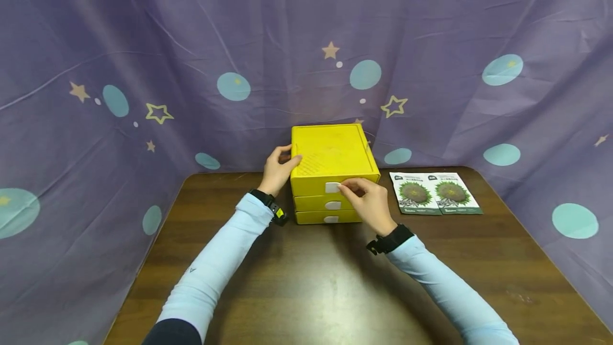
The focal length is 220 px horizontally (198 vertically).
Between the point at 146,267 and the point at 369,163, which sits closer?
the point at 369,163

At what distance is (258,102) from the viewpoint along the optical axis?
547mm

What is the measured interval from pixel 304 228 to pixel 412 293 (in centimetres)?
29.5

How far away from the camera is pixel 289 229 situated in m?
0.615

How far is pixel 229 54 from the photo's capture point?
45.9 centimetres

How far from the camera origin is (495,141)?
2.128 feet

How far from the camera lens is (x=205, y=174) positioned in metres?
0.783

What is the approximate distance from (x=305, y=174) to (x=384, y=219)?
0.604 feet

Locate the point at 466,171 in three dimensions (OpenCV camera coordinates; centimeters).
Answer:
(55.2, -0.6, 75.5)

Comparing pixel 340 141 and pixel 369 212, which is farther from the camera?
pixel 340 141

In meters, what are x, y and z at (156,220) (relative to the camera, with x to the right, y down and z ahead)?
(-0.397, 0.146, 0.613)

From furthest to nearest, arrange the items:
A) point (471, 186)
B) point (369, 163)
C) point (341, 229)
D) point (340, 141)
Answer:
point (471, 186), point (341, 229), point (340, 141), point (369, 163)

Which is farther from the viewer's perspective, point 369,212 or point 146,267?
point 146,267

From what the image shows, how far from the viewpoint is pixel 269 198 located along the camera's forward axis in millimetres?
430

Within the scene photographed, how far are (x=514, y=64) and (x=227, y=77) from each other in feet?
2.083

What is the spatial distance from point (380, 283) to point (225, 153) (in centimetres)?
58.3

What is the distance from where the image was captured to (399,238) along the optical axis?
0.387 meters

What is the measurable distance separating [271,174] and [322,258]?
0.917 ft

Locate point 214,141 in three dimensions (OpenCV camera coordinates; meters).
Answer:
(-0.264, -0.105, 0.680)

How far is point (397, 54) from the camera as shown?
0.465 m

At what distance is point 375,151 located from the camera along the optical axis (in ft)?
2.301

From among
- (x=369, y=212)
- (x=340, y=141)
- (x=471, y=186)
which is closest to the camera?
(x=369, y=212)

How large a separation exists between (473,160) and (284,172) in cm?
65.4
